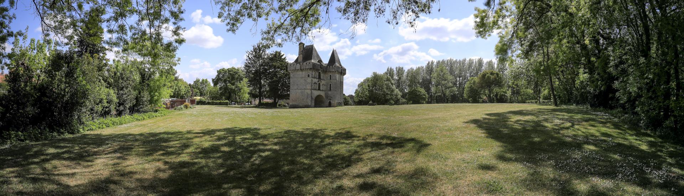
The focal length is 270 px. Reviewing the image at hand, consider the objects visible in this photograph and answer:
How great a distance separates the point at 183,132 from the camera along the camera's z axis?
11984mm

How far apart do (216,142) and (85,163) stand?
138 inches

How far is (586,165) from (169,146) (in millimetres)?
11799

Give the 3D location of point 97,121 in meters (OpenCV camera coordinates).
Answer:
(-12.10, 1.14, 13.30)

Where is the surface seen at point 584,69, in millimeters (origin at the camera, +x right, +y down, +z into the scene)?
(14824, -1718, 16438)

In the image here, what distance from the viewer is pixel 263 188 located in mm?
5629

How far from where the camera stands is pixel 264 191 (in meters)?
5.49

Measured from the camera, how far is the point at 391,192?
5414mm

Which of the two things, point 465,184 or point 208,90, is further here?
point 208,90

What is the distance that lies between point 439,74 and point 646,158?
65553 mm

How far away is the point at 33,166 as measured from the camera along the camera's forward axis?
616cm

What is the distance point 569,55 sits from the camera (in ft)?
48.5

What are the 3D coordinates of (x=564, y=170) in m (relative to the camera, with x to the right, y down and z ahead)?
(5.13, 1.68, 6.22)

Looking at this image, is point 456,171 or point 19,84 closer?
point 456,171

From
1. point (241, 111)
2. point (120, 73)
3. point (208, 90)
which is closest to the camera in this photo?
point (120, 73)

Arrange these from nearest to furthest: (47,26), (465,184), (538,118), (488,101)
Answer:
(465,184) < (47,26) < (538,118) < (488,101)

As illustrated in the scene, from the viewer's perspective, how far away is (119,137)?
33.9 feet

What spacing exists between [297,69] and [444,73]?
4262cm

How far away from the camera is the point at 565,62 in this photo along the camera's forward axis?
17.2 meters

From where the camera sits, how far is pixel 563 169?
6.30 metres

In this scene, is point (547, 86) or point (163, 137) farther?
point (547, 86)

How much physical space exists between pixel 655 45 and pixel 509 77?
30214mm

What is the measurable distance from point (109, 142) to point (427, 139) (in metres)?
11.1
